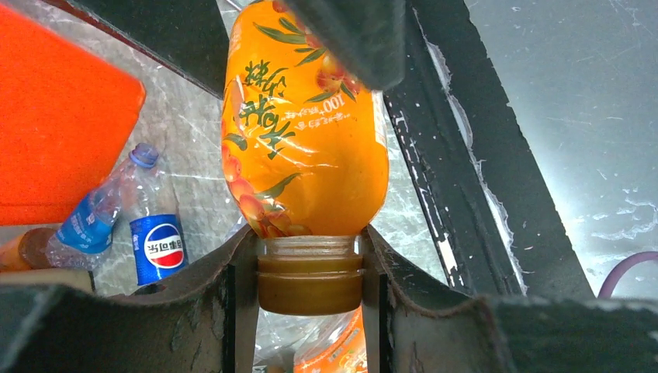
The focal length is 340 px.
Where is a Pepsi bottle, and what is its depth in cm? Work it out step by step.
Position in the image: (147, 188)
Opposite edges: (125, 218), (177, 207)
Size in pixels = √((177 - 125)² + (218 - 207)²) = 53 px
True size ≈ 6.5 cm
Depth = focal length × true size / size in pixels = 340 × 6.5 / 53 = 41.7 cm
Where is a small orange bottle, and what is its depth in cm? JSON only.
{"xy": [305, 155], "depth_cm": 11.0}
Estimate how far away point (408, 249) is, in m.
0.361
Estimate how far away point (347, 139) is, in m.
0.112
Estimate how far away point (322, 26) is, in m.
0.074
